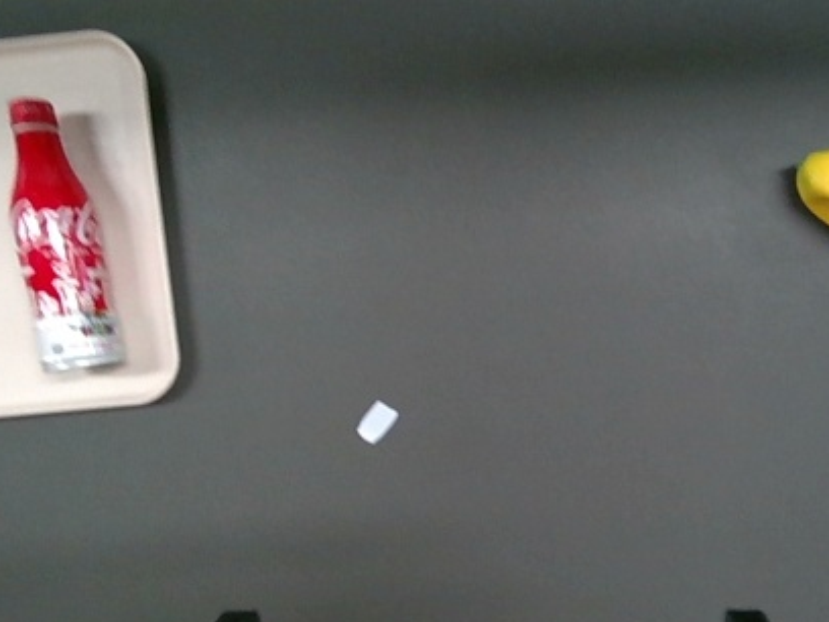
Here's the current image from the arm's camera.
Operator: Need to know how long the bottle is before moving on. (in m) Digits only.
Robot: 0.187
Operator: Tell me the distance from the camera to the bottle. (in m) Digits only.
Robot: 0.530
